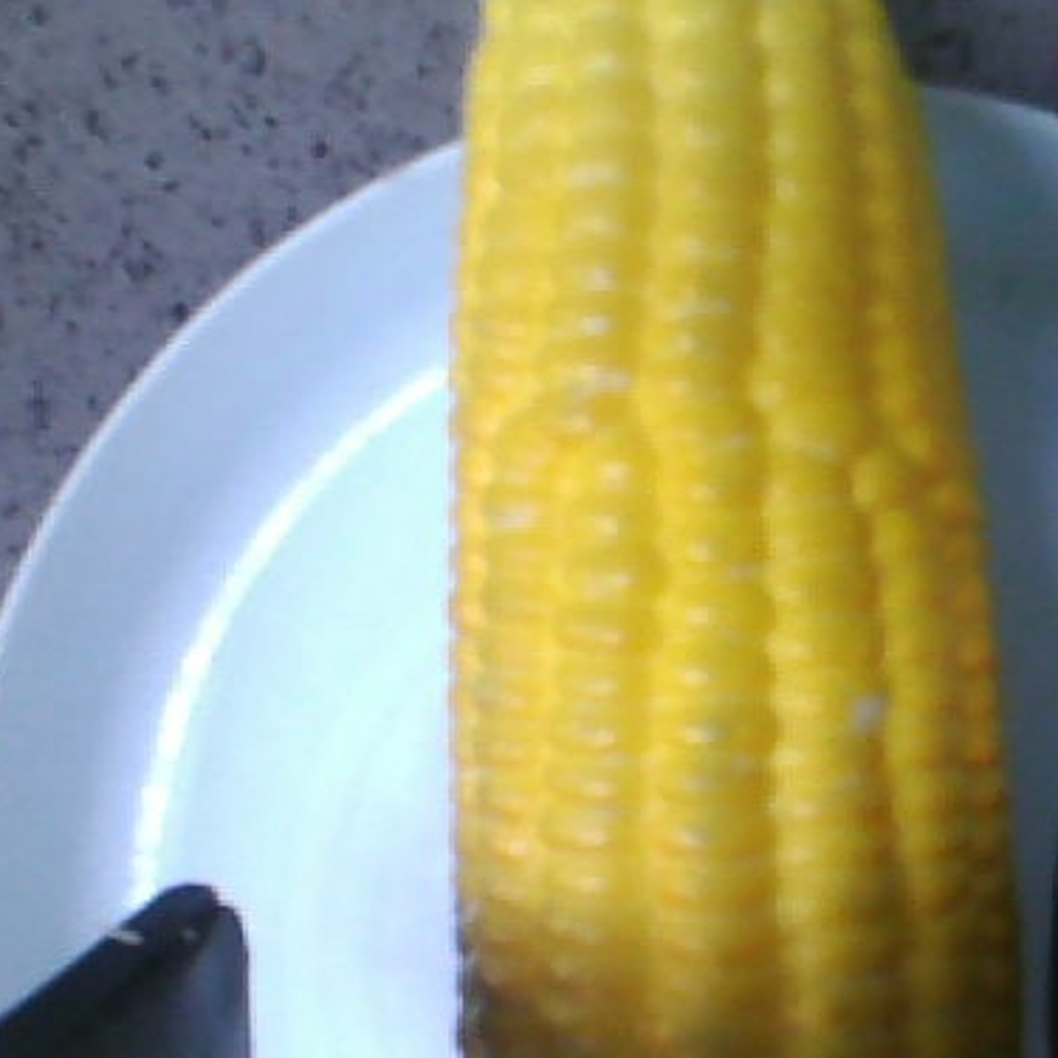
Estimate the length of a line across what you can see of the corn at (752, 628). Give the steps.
True size ~ 4.2 cm
Opposite edges: (456, 637), (989, 621)
Apparent size = sqrt((989 - 456)**2 + (637 - 621)**2) = 533 px
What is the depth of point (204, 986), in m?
0.106
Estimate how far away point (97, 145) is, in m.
0.188
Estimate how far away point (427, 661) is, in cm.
16.3
